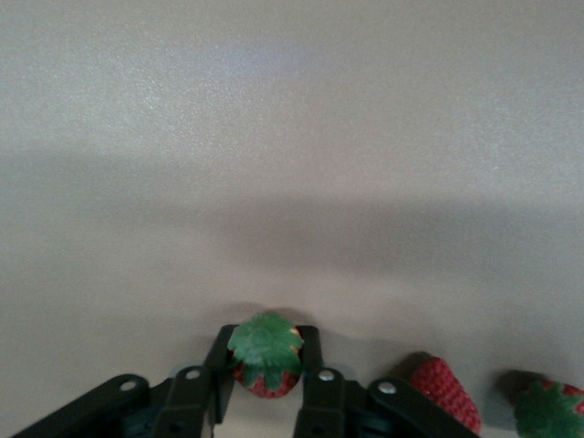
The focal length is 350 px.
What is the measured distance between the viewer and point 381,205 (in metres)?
0.15

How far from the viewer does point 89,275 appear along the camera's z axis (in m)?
0.15

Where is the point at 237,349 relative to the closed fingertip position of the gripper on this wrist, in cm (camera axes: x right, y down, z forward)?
(-1.1, -1.0, -2.8)

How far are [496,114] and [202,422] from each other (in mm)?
150

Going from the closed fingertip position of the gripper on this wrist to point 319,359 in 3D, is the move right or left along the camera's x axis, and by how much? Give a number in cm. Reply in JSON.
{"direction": "right", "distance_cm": 2.0}

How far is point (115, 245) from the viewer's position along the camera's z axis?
152 millimetres

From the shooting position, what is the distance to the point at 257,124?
0.14 meters

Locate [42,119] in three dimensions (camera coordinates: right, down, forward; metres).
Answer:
(-0.104, -0.042, 0.145)

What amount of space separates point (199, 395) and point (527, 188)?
5.76 inches

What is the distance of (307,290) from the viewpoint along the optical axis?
153 mm

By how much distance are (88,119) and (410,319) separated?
0.525ft

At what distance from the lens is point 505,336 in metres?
0.15

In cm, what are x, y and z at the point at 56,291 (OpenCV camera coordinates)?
(-10.6, 3.2, 15.6)

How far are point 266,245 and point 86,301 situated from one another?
0.281 feet

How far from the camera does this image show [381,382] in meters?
0.11

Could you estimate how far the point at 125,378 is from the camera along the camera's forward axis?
11.4 centimetres

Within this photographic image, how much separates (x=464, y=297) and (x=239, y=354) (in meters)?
0.10

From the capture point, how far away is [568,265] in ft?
0.49

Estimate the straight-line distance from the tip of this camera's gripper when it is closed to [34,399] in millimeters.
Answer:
114

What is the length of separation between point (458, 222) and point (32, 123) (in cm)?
18.2

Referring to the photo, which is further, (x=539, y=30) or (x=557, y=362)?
(x=557, y=362)

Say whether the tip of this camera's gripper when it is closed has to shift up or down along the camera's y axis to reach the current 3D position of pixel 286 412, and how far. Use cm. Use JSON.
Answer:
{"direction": "down", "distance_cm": 2.9}

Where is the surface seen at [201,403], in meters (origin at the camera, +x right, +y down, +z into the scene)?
(-0.027, 0.053, 0.102)
